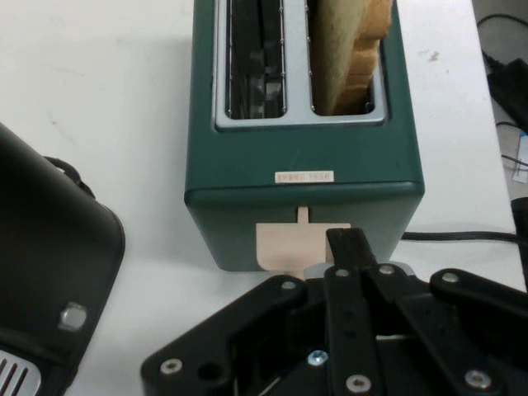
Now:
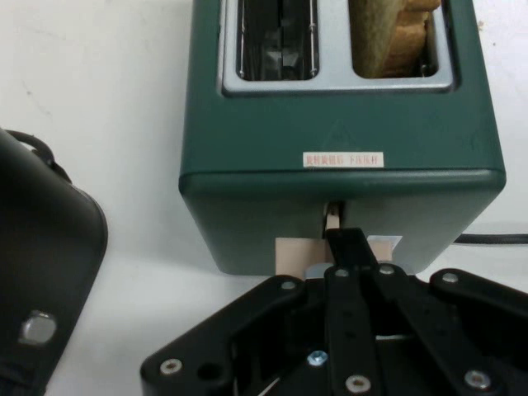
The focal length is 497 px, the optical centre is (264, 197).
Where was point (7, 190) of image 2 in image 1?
[51, 205]
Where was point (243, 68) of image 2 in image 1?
[231, 108]
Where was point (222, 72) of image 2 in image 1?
[214, 113]
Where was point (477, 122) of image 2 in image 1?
[402, 147]
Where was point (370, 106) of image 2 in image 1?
[325, 137]
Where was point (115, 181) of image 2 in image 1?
[130, 196]
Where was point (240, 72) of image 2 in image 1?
[229, 111]
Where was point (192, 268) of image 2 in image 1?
[196, 267]
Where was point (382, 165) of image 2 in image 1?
[332, 180]
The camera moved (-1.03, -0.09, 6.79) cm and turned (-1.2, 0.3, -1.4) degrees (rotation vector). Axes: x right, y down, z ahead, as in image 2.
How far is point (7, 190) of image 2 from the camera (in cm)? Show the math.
In image 1: (51, 205)
Lens distortion: small
Corrected for the turn = (51, 205) rotated by (1.2, -0.3, 1.4) degrees = (48, 189)
Disparity in x = 48 − 7 = 41 px
Pixels from centre = 48 − 264 = -216 px
Depth = (focal length × move right − pixels from centre × move ahead) ÷ disparity = (497 × (-1.03) − (-216) × 6.79) ÷ 41 = (-511.91 − (-1466.64)) ÷ 41 = 954.73 ÷ 41 = 23.3 cm
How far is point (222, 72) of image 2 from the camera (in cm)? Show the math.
In image 1: (214, 113)
Lens distortion: small
Corrected for the turn = (214, 113) rotated by (1.2, -0.3, 1.4) degrees = (213, 101)
Disparity in y = 101 − 72 = 29 px
Pixels from centre = 101 − 197 = -96 px
Depth = (focal length × move down − pixels from centre × move ahead) ÷ disparity = (497 × (-0.09) − (-96) × 6.79) ÷ 29 = (-44.73 − (-651.84)) ÷ 29 = 607.11 ÷ 29 = 20.9 cm
